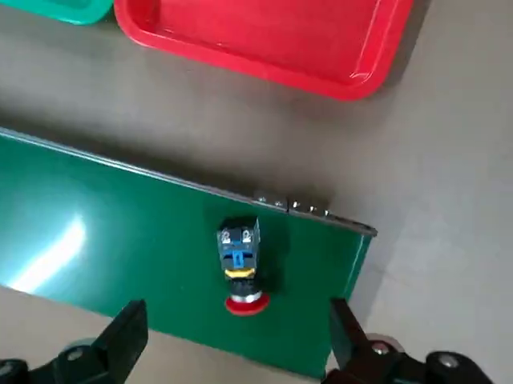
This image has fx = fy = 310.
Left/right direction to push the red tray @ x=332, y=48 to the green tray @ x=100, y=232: left.
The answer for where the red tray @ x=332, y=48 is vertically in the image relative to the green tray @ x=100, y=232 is up.
